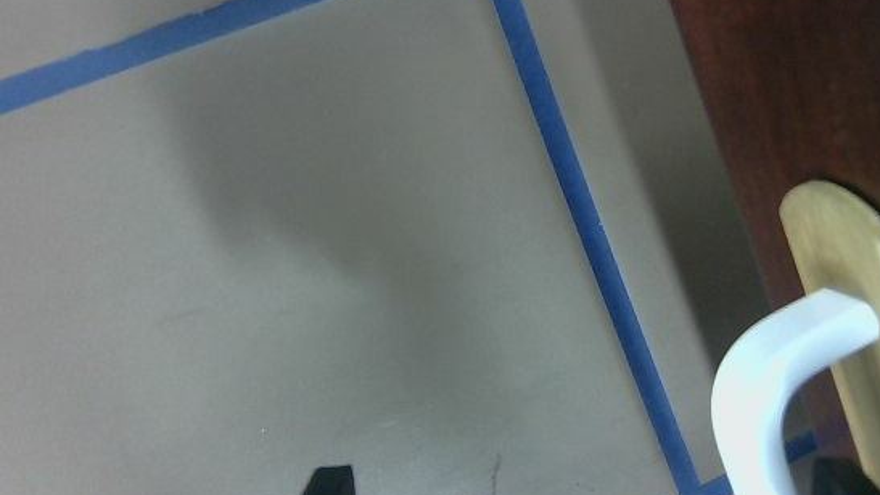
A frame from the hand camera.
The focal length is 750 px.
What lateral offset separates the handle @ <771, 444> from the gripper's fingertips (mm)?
Should be 32 millimeters right.
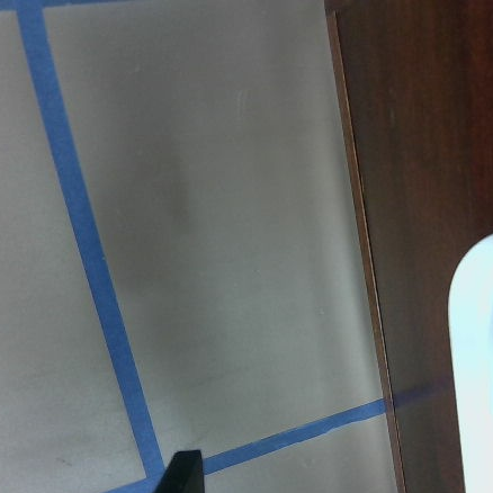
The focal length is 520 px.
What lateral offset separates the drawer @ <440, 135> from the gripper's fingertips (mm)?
Should be 31 millimeters right.
